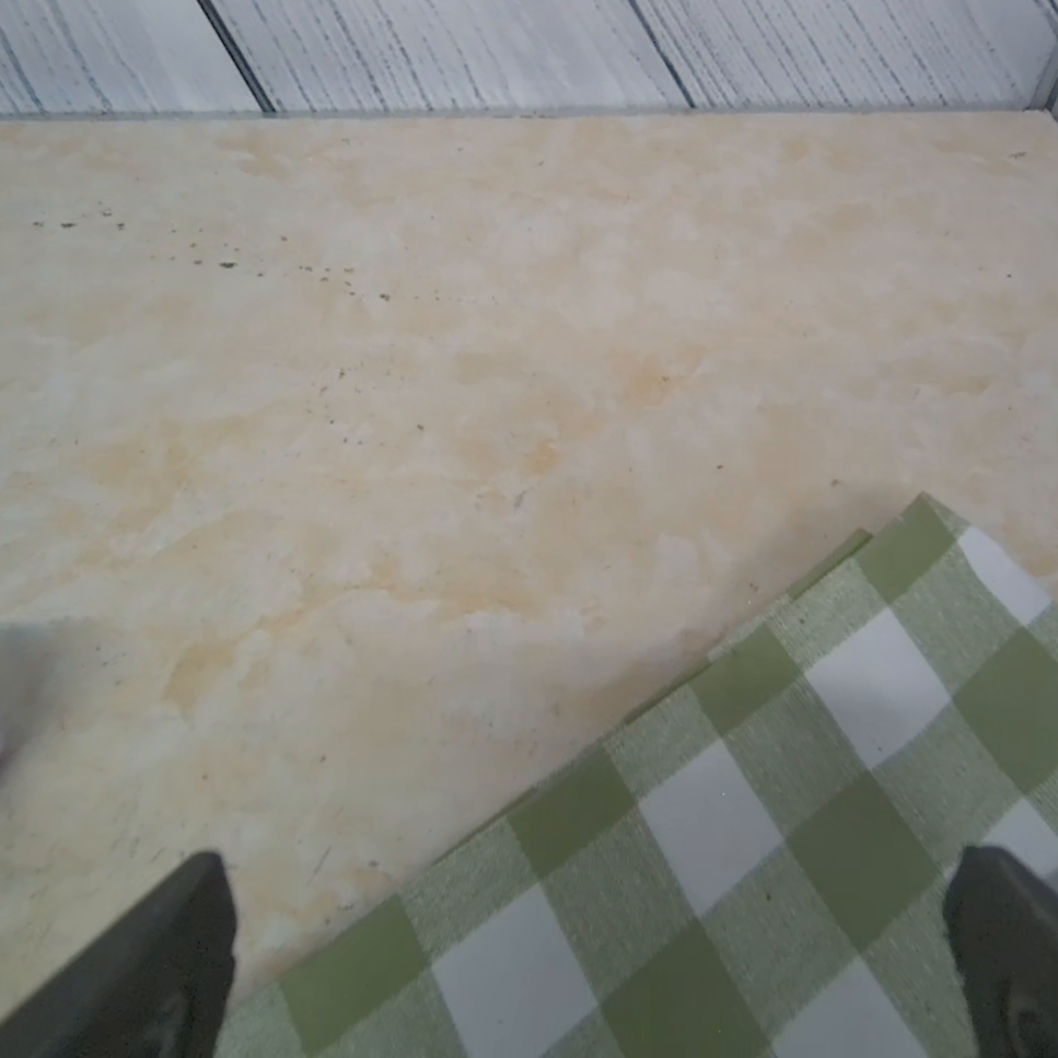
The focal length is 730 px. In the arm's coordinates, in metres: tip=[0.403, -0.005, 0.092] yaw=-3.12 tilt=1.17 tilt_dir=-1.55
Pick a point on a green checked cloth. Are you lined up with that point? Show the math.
Green checked cloth: at (698, 902)
Spot straight below the gripper: (603, 950)
Offset right in the picture ≈ 0.019 m
Offset up in the picture ≈ 0.008 m
Picture right, in the arm's axes = (cos(yaw), sin(yaw)) = (cos(-3.12), sin(-3.12)) = (-1.000, -0.022)
Picture up, in the arm's axes = (-sin(yaw), cos(yaw)) = (0.022, -1.000)
Move = offset right · picture right + offset up · picture up = 0.019 · (-1.000, -0.022) + 0.008 · (0.022, -1.000) = (-0.019, -0.008) m
Goal = tip + move = (0.403, -0.005) + (-0.019, -0.008) = (0.384, -0.013) m
Length of the move = √((-0.019)² + (-0.008)²) = 0.021 m
Lined up (within 0.02 m)? 0.021 ≥ 0.02, so no
